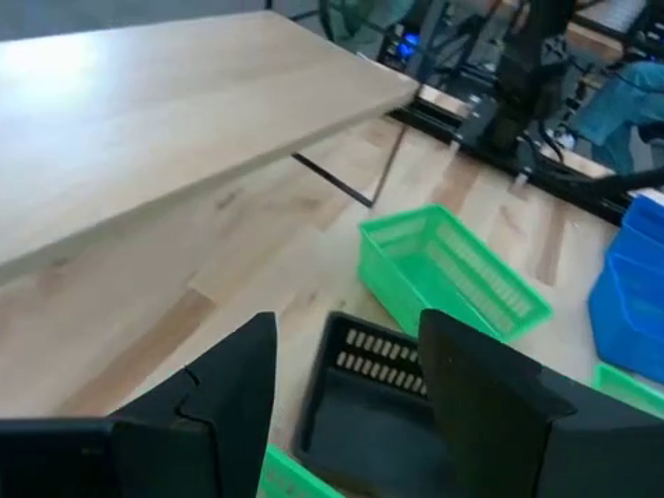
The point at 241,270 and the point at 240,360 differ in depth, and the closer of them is the point at 240,360.
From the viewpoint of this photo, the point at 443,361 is 92 millimeters away.
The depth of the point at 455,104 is 824 millimeters.
